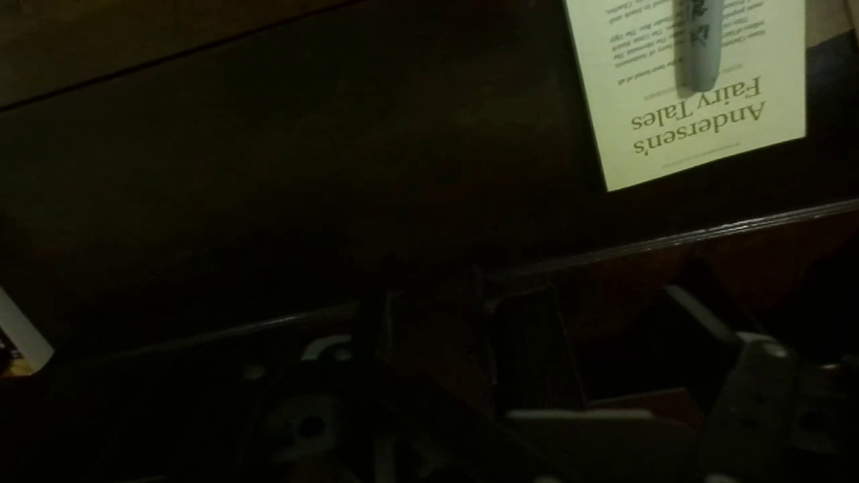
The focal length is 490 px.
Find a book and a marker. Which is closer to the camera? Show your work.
Book: pixel (647, 100), depth ~ 32.2 cm
Marker: pixel (700, 54), depth ~ 29.0 cm
Comparison: 29.0 < 32.2
Answer: marker
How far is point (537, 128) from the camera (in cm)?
35.4
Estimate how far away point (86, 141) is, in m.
0.366
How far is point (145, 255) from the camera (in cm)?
41.8
